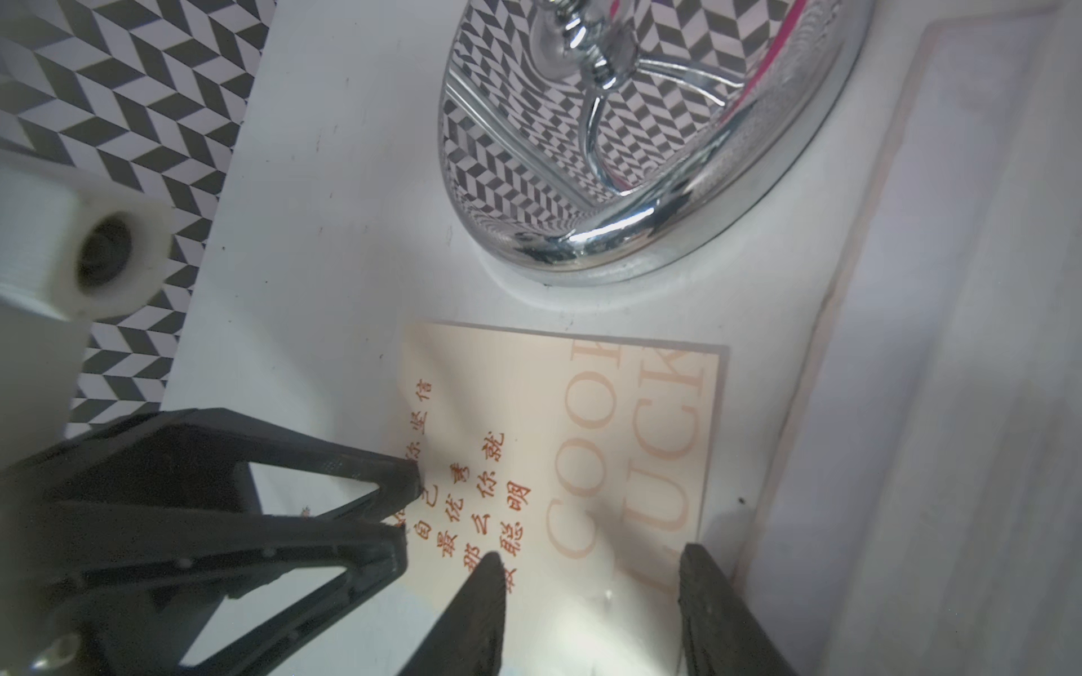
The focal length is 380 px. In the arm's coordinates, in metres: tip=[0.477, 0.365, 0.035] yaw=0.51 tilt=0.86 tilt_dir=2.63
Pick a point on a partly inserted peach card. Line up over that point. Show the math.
Partly inserted peach card: pixel (554, 435)
Going straight down, the gripper lands at: (611, 544)
Offset right in the picture: about -0.020 m
Offset up in the picture: about 0.030 m
Picture right, in the arm's axes = (cos(yaw), sin(yaw)) = (cos(0.51), sin(0.51)) = (0.873, 0.488)
Picture up, in the arm's axes = (-sin(yaw), cos(yaw)) = (-0.488, 0.873)
Move = offset right * picture right + offset up * picture up = -0.020 * (0.873, 0.488) + 0.030 * (-0.488, 0.873) = (-0.032, 0.016) m
New position = tip + move = (0.477, 0.365) + (-0.032, 0.016) = (0.445, 0.381) m
Length of the move = sqrt((-0.032)^2 + 0.016^2) = 0.036 m
Lined up before the move (within 0.02 m)? 0.036 >= 0.02, so no
